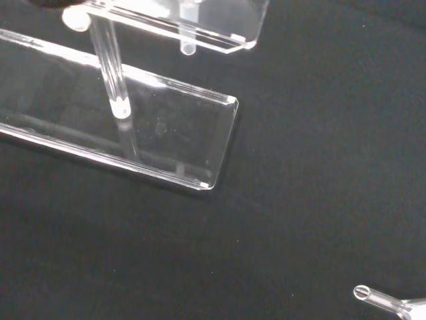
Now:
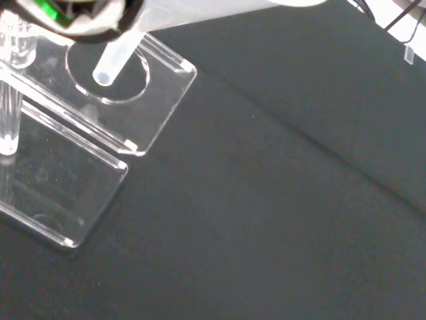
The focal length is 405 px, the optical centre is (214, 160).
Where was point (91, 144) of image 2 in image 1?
[196, 87]
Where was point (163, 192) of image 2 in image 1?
[281, 115]
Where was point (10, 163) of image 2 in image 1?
[129, 125]
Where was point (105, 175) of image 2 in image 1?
[218, 114]
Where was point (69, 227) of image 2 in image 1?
[200, 171]
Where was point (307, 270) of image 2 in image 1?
out of view
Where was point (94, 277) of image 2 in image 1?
[238, 213]
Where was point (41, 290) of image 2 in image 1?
[192, 234]
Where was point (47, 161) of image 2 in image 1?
[161, 114]
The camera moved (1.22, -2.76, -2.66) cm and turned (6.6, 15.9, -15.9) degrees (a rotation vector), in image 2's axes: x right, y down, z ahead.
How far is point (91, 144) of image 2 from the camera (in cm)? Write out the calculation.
Same point in image 1: (196, 87)
Lens distortion: small
Without the rotation = (196, 87) rotated by (-6.6, -15.9, 15.9) degrees = (97, 114)
Disparity in y = 114 − 144 = -30 px
Pixels from centre = 114 − 160 = -46 px
Depth = (focal length × move down − pixels from centre × move ahead) / disparity = (405 × (-2.76) − (-46) × (-2.66)) / (-30) = (-1117.8 − 122.36) / (-30) = -1240.16 / (-30) = 41.3 cm
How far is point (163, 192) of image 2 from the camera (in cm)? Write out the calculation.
Same point in image 1: (281, 115)
Lens distortion: small
Without the rotation = (281, 115) rotated by (-6.6, -15.9, 15.9) degrees = (172, 166)
Disparity in y = 166 − 192 = -26 px
Pixels from centre = 166 − 160 = 6 px
Depth = (focal length × move down − pixels from centre × move ahead) / disparity = (405 × (-2.76) − 6 × (-2.66)) / (-26) = (-1117.8 − (-15.96)) / (-26) = -1101.84 / (-26) = 42.4 cm
